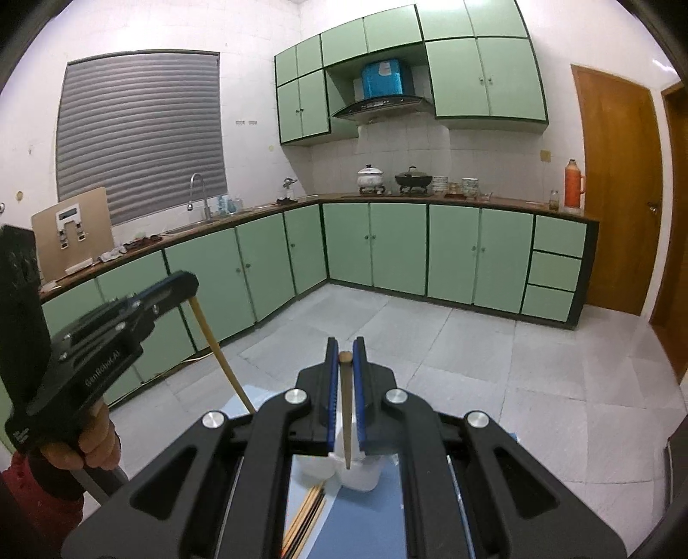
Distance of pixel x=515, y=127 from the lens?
1.35 m

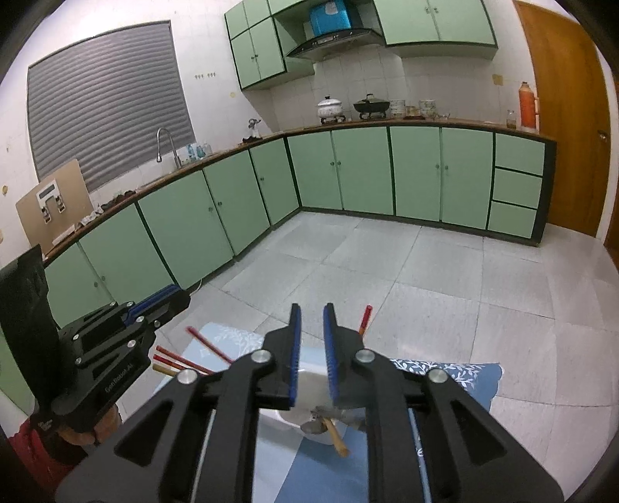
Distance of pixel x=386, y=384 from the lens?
0.06 m

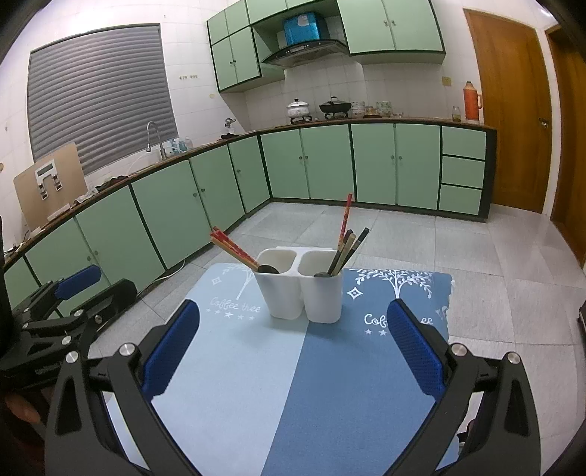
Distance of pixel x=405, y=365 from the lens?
0.29 m

